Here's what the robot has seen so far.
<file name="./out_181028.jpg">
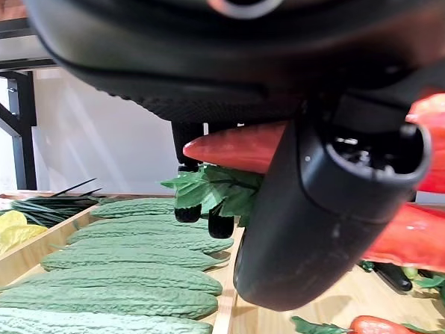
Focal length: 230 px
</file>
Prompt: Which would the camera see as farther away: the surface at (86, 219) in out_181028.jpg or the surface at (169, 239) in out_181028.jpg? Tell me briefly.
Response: Probably the surface at (86, 219) in out_181028.jpg.

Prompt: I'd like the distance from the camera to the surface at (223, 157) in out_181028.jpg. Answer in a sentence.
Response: I'd estimate 0.099 m.

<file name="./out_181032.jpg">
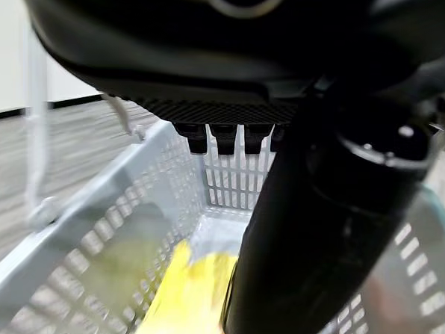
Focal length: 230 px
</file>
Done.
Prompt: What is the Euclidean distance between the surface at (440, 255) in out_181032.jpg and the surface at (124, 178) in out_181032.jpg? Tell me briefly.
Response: Around 0.252 m.

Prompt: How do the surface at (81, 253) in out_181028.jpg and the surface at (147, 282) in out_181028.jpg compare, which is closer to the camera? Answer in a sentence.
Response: Pretty sure it's the surface at (147, 282) in out_181028.jpg.

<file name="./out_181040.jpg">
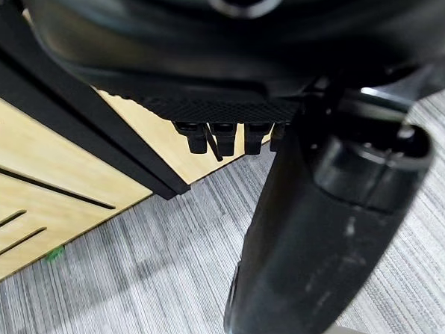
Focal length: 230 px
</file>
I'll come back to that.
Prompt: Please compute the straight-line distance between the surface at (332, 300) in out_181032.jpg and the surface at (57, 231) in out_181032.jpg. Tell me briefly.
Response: About 0.161 m, straight-line.

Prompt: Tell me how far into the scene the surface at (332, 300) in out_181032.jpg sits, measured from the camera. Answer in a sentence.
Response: The depth is 0.062 m.

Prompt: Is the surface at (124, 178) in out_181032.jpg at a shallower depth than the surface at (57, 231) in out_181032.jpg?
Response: no

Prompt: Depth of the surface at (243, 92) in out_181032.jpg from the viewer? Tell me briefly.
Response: Close to 0.058 m.

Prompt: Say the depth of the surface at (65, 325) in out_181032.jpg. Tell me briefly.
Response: 0.162 m.

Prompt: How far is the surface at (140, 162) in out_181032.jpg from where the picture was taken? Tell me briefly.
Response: 0.224 m, roughly.

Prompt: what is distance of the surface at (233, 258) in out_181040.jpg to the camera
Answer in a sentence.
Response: It's roughly 0.662 m from the lens.

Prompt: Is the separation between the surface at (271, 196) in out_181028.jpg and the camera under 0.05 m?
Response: no

